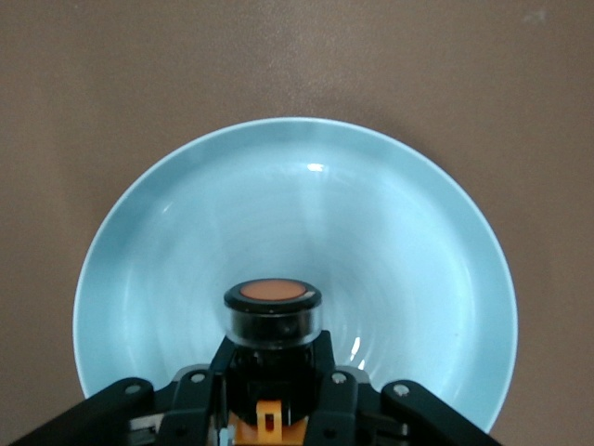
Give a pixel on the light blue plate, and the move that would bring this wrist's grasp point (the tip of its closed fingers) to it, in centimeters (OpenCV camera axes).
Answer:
[186, 279], offset (-4.1, -3.9, -0.2)

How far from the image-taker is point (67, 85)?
154 mm

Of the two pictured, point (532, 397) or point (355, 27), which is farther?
point (532, 397)

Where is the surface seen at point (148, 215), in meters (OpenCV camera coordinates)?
(-0.065, -0.005, 0.152)

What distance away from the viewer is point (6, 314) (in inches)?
6.59

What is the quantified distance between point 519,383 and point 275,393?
5.18 inches

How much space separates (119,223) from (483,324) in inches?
6.40

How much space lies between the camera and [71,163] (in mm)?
158

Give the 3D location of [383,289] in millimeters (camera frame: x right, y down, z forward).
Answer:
(38, 28, 164)

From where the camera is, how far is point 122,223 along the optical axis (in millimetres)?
148

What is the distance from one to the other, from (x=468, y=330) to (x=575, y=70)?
123 mm

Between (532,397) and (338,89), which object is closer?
(338,89)

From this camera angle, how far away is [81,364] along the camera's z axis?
5.87 inches

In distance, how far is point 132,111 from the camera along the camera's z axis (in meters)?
0.155

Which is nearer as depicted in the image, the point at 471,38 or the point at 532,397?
the point at 471,38

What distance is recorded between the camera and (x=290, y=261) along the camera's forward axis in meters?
0.162

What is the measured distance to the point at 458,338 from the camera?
0.165 meters

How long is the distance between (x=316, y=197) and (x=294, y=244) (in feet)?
0.076
